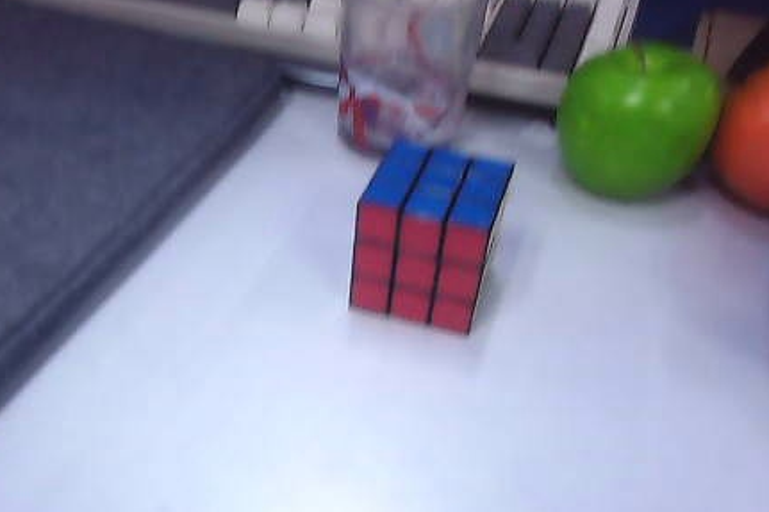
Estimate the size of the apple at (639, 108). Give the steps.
Actual size ≈ 8.0 cm
Edges: (610, 195), (661, 45)
Apparent size = √((661 - 610)² + (195 - 45)²) = 158 px
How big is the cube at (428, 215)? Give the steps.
Actual size ≈ 7.8 cm
Edges: (403, 317), (445, 149)
Apparent size = √((445 - 403)² + (317 - 149)²) = 173 px
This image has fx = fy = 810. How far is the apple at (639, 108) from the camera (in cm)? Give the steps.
Depth = focal length · actual size / apparent size = 810 · 8.0 / 158 = 41.0 cm
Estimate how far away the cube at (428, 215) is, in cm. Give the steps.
Depth = focal length · actual size / apparent size = 810 · 7.8 / 173 = 36.5 cm
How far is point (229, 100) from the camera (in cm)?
47.2
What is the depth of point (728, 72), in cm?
49.9
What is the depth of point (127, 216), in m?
0.387
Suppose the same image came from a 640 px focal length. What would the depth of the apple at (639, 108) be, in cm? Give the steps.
Depth = focal length · actual size / apparent size = 640 · 8.0 / 158 = 32.4 cm
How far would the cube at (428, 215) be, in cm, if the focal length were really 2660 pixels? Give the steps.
Depth = focal length · actual size / apparent size = 2660 · 7.8 / 173 = 119.9 cm
